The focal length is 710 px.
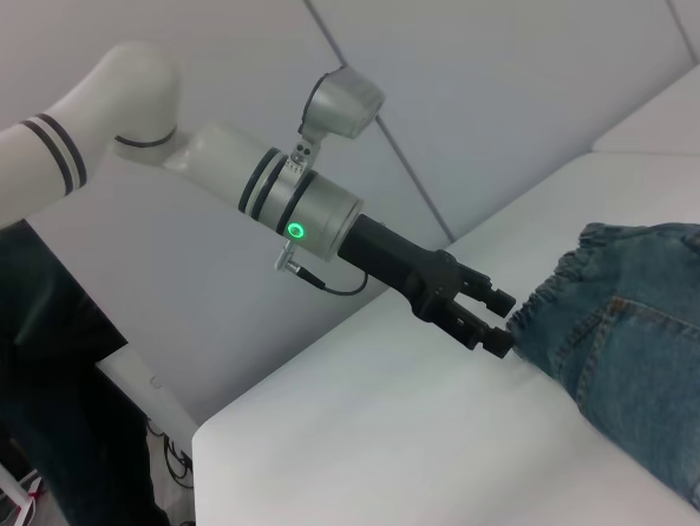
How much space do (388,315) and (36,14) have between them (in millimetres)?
488

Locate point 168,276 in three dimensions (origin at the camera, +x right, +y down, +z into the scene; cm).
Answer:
(-21.4, 1.5, 84.2)

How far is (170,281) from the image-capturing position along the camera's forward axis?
845mm

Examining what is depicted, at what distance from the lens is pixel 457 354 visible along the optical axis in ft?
2.14

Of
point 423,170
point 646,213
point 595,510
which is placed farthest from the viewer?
point 423,170

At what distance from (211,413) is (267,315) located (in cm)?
15.5

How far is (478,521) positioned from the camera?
1.464 feet

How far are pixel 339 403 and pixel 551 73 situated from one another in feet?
1.62

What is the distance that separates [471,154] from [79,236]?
47.6 cm

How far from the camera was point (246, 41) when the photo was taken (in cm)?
78.6

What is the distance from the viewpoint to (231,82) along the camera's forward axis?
2.605 ft

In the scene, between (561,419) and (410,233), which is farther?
(410,233)

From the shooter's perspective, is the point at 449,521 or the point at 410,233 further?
the point at 410,233

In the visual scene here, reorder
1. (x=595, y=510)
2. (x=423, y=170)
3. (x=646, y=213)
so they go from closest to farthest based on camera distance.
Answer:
(x=595, y=510)
(x=646, y=213)
(x=423, y=170)

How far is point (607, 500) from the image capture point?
402 millimetres

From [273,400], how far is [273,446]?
111mm

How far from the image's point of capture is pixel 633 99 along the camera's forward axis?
3.079ft

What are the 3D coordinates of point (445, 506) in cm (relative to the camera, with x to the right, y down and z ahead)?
(6.4, 16.2, 47.8)

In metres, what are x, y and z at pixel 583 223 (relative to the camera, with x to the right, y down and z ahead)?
(0.239, -0.040, 0.734)

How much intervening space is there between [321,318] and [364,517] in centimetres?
40.9

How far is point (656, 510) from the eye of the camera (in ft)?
1.24

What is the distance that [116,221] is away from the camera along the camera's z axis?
31.71 inches

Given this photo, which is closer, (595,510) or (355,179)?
(595,510)
